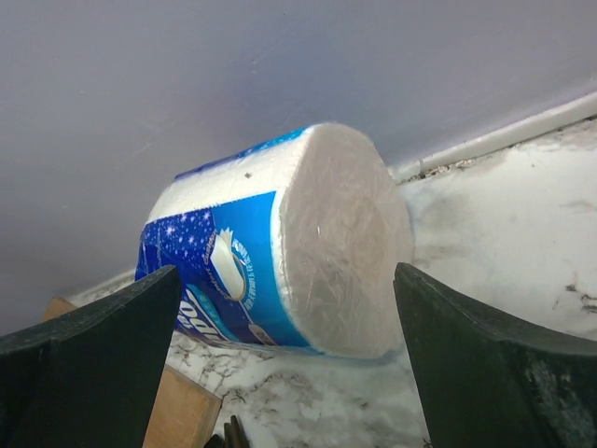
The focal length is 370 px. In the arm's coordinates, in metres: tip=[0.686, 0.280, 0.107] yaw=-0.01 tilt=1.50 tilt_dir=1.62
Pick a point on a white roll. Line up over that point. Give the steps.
White roll: at (284, 233)
Going straight down, the gripper lands at: (286, 274)
Error right in the image ≈ 0.019 m
Error up in the image ≈ 0.000 m
Image right, in the arm's axes = (cos(yaw), sin(yaw)) = (cos(-0.01), sin(-0.01)) = (1.000, -0.010)
Image up, in the arm's axes = (-sin(yaw), cos(yaw)) = (0.010, 1.000)
Move = error right × image right + error up × image up = 0.019 × (1.000, -0.010) + 0.000 × (0.010, 1.000) = (0.019, 0.000) m
New position = tip + move = (0.686, 0.280) + (0.019, 0.000) = (0.705, 0.280) m
Length of the move = √(0.019² + 0.000²) = 0.019 m
Already lined up (within 0.02 m)? 0.019 < 0.02, so yes
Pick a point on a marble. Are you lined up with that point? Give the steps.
Marble: at (505, 221)
Going straight down, the gripper lands at: (286, 274)
Error right in the image ≈ 0.074 m
Error up in the image ≈ 0.036 m
Image right, in the arm's axes = (cos(yaw), sin(yaw)) = (cos(-0.01), sin(-0.01)) = (1.000, -0.010)
Image up, in the arm's axes = (-sin(yaw), cos(yaw)) = (0.010, 1.000)
Move = error right × image right + error up × image up = 0.074 × (1.000, -0.010) + 0.036 × (0.010, 1.000) = (0.074, 0.035) m
New position = tip + move = (0.686, 0.280) + (0.074, 0.035) = (0.760, 0.315) m
Length of the move = √(0.074² + 0.035²) = 0.082 m
Lined up (within 0.02 m)? 0.082 ≥ 0.02, so no
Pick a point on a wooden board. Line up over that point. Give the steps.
Wooden board: at (185, 410)
Going straight down, the gripper lands at: (286, 274)
Error right in the image ≈ -0.157 m
Error up in the image ≈ -0.029 m
Image right, in the arm's axes = (cos(yaw), sin(yaw)) = (cos(-0.01), sin(-0.01)) = (1.000, -0.010)
Image up, in the arm's axes = (-sin(yaw), cos(yaw)) = (0.010, 1.000)
Move = error right × image right + error up × image up = -0.157 × (1.000, -0.010) + (-0.029) × (0.010, 1.000) = (-0.157, -0.027) m
New position = tip + move = (0.686, 0.280) + (-0.157, -0.027) = (0.529, 0.253) m
Length of the move = √((-0.157)² + (-0.027)²) = 0.159 m
Already lined up (within 0.02 m)? 0.159 ≥ 0.02, so no
